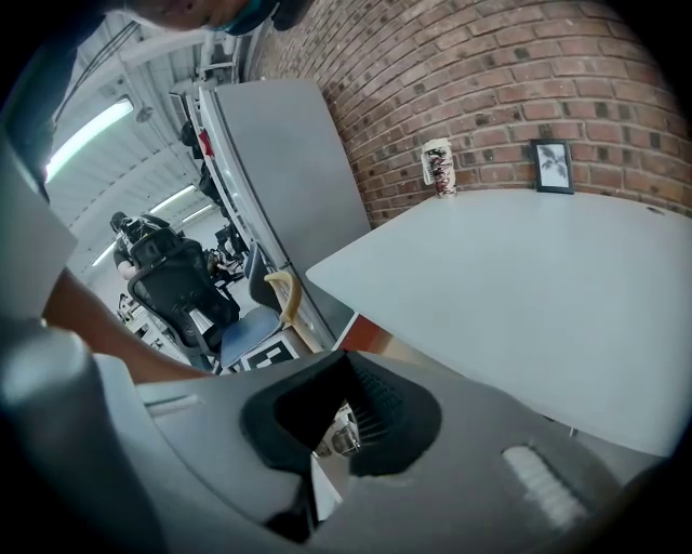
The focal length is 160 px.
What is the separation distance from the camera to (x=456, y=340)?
0.115 m

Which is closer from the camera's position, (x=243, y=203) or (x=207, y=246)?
(x=243, y=203)

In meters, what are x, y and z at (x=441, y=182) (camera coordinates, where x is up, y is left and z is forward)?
(0.286, -0.304, 0.437)

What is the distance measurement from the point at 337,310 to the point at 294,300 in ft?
1.672

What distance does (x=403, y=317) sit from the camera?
0.523 feet

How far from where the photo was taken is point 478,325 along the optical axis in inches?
4.53

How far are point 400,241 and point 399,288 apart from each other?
0.142 m

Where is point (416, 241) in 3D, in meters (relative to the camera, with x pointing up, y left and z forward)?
(0.056, -0.130, 0.282)

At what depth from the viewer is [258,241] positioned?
0.664 metres

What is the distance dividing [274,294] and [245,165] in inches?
21.57

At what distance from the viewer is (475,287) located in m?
0.148

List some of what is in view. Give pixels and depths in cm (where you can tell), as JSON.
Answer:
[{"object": "can", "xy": [437, 168], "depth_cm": 41.9}, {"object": "white desk", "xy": [519, 280]}]

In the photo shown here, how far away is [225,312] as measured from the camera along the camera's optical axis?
0.962 metres

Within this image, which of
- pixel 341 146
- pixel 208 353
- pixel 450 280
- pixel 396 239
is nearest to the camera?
pixel 450 280

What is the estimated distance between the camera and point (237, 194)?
53.4cm

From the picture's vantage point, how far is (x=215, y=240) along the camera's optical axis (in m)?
4.449

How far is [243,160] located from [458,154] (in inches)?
30.16

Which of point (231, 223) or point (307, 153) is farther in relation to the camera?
point (231, 223)
